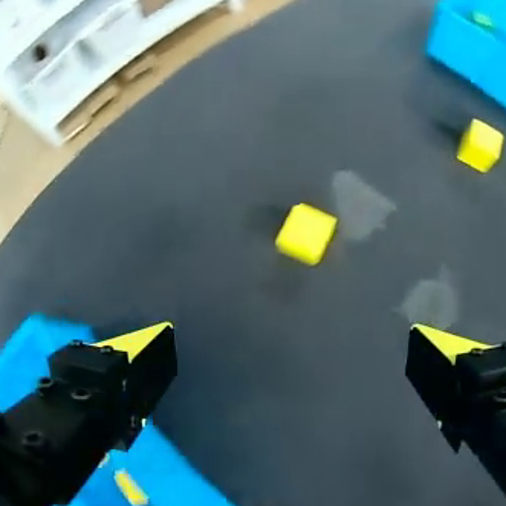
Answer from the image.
How wide should I open the fingers to get around the yellow cube located at (x=303, y=236)? [centimeters] Round it. Write numbers in words.

three centimetres

Tell me the distance from the viewpoint to the yellow cube located at (x=303, y=236). [centimeters] Round it. Write numbers in words.

twenty-two centimetres

